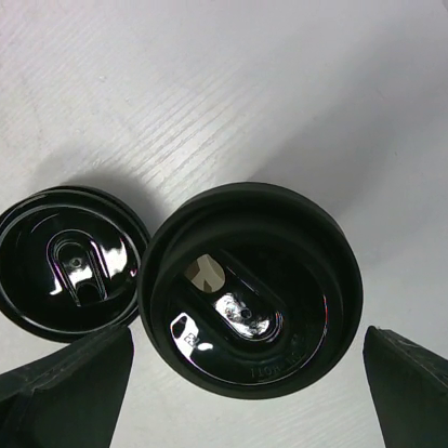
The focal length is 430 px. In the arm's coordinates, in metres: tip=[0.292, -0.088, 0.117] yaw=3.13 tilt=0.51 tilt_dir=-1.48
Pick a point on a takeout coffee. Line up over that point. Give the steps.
Takeout coffee: pixel (250, 290)
Where the gripper would land: (241, 297)
Error right in the image ≈ 0.003 m
Error up in the image ≈ 0.004 m
Image right, in the arm's axes = (cos(yaw), sin(yaw)) = (cos(3.13), sin(3.13)) = (-1.000, 0.012)
Image up, in the arm's axes = (-sin(yaw), cos(yaw)) = (-0.012, -1.000)
Move = error right * image right + error up * image up = 0.003 * (-1.000, 0.012) + 0.004 * (-0.012, -1.000) = (-0.003, -0.004) m
Target = tip + move = (0.292, -0.088) + (-0.003, -0.004) = (0.289, -0.092) m
Distance to move = sqrt((-0.003)^2 + (-0.004)^2) = 0.005 m
Lined up to begin with (within 0.02 m)? 0.005 < 0.02, so yes
